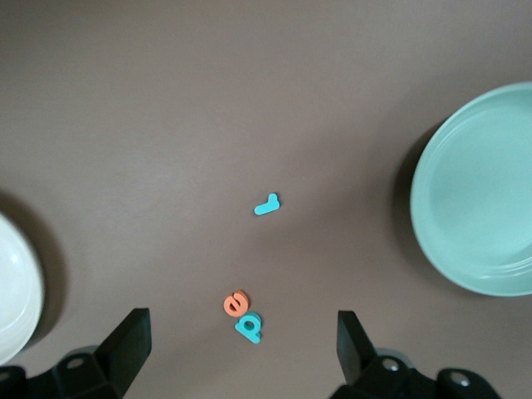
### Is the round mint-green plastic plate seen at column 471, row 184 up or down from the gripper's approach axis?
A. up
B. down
A

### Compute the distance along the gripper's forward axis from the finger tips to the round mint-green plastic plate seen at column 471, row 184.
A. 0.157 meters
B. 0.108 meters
A

